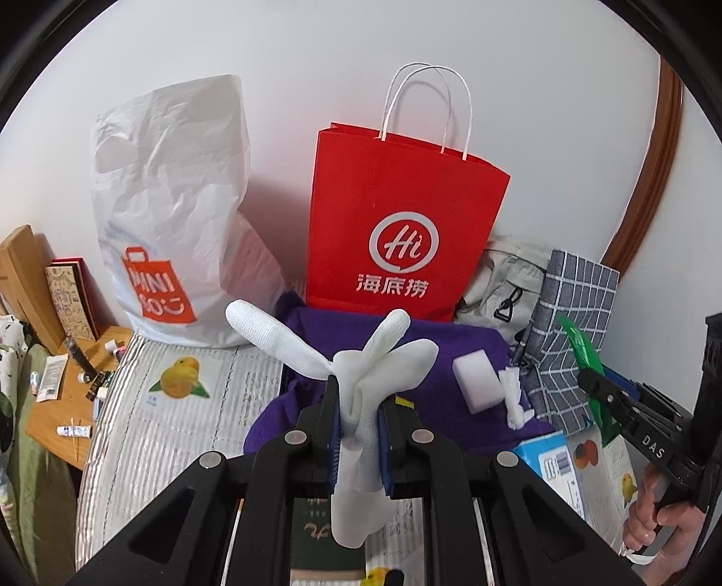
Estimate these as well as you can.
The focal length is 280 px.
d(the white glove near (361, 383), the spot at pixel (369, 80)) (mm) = 382
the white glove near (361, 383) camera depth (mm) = 108
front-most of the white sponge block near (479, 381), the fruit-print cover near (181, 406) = fruit-print cover
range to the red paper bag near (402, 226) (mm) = 306
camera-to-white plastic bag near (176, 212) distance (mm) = 190
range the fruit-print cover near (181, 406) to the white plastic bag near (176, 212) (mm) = 228
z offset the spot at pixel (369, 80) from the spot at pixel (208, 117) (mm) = 126
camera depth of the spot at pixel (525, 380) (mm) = 376
